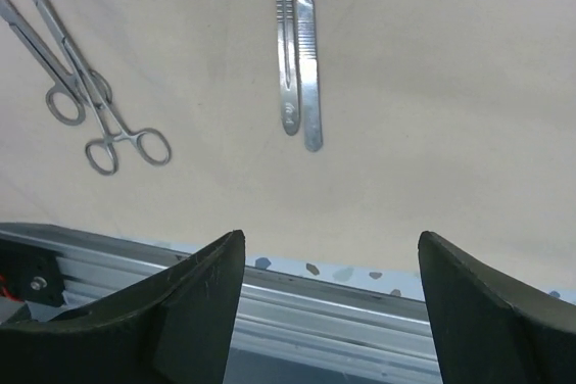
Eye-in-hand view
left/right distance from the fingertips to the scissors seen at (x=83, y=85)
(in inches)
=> Around 6.7 inches left.
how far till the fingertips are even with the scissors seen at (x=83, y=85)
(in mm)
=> The scissors seen at (x=83, y=85): 147 millimetres.
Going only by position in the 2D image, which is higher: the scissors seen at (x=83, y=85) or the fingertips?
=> The scissors seen at (x=83, y=85) is higher in the 2D image.
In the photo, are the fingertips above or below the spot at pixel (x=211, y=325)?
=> The fingertips appear above the spot at pixel (x=211, y=325) in the photo.
